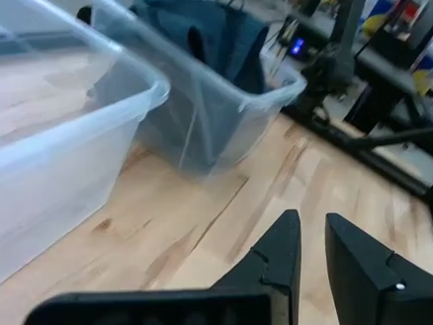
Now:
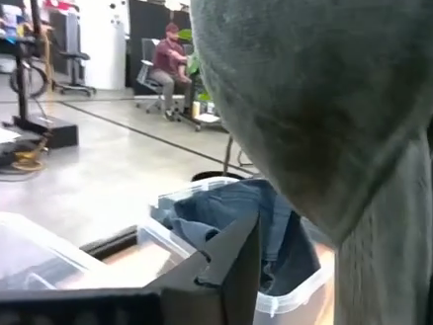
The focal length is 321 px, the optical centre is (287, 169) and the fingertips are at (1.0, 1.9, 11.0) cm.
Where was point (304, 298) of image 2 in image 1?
[268, 105]
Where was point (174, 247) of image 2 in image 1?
[147, 35]
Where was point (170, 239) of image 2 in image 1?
[143, 25]
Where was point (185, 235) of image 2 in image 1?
[160, 25]
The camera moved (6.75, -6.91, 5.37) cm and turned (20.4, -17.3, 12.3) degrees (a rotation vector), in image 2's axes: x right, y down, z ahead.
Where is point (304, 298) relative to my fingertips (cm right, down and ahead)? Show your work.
Same point in image 1: (268, 105)
Lens distortion: small
With the camera's turn undone = (268, 105) rotated by (-20.4, 17.3, -12.3) degrees = (366, 215)
Disparity in y = 215 - 298 = -83 px
Pixels from centre = 215 - 169 = 46 px
Depth = (focal length × move down - pixels from centre × move ahead) / disparity = (321 × (-6.91) - 46 × 5.37) / (-83) = (-2218.11 - 247.02) / (-83) = -2465.13 / (-83) = 29.7 cm
Right of the camera = (x - centre x) × depth / focal length = (304 - 287) × 29.7 / 321 = 1.6 cm
Down from the camera = (y - centre y) × depth / focal length = (298 - 169) × 29.7 / 321 = 11.9 cm
From the fingertips = (right, down, depth) - fingertips = (1.6, 11.9, 29.7) - (1.0, 1.9, 11.0) = (0.6, 10.0, 18.7) cm
Would the fingertips close on that exact spot? no
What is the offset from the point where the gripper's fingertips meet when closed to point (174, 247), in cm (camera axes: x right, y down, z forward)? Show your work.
Same point in image 1: (147, 35)
Lens distortion: small
With the camera's turn undone = (147, 35) rotated by (-20.4, 17.3, -12.3) degrees = (247, 180)
Disparity in x = 247 - 174 = 73 px
Pixels from centre = 247 - 287 = -40 px
Depth = (focal length × move right - pixels from centre × move ahead) / disparity = (321 × 6.75 - (-40) × 5.37) / 73 = (2166.75 - (-214.8)) / 73 = 2381.55 / 73 = 32.6 cm
Right of the camera = (x - centre x) × depth / focal length = (174 - 287) × 32.6 / 321 = -11.5 cm
Down from the camera = (y - centre y) × depth / focal length = (247 - 169) × 32.6 / 321 = 7.9 cm
From the fingertips = (right, down, depth) - fingertips = (-11.5, 7.9, 32.6) - (1.0, 1.9, 11.0) = (-12.5, 6.0, 21.6) cm
Would the fingertips close on that exact spot? no
